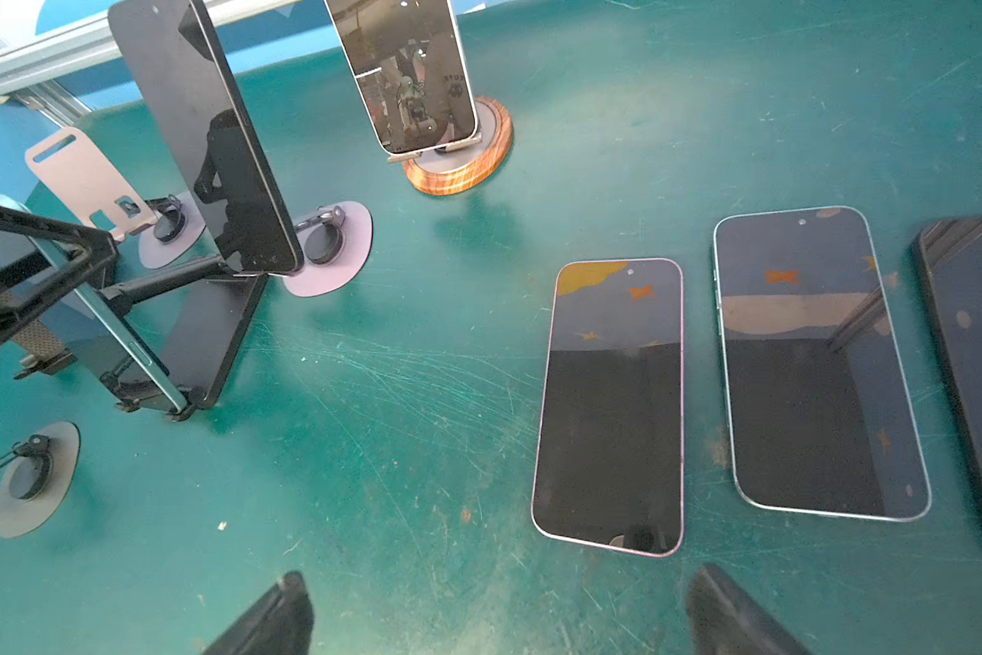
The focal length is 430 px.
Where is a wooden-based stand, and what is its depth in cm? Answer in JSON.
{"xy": [462, 165], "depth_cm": 32.0}
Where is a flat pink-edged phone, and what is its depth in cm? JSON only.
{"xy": [609, 406], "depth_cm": 22.4}
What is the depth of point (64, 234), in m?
0.22
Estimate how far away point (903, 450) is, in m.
0.18
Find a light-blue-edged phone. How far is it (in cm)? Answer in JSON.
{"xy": [134, 342], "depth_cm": 25.9}
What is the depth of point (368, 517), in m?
0.24
